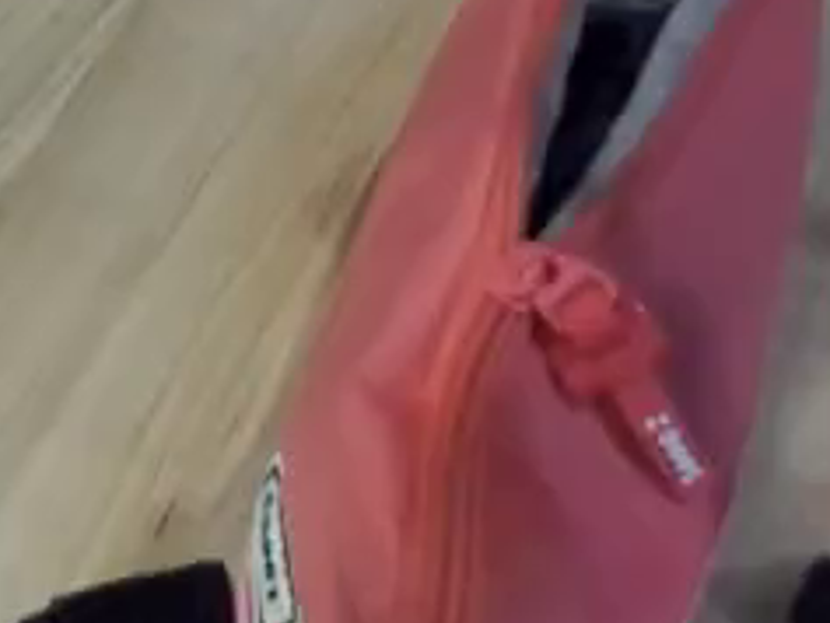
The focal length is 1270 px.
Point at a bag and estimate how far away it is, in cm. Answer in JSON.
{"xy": [492, 509], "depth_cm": 19.5}
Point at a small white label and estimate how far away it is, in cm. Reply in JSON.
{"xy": [264, 551], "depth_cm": 21.6}
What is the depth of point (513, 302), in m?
0.193
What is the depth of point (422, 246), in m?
0.203
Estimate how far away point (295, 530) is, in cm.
21.0
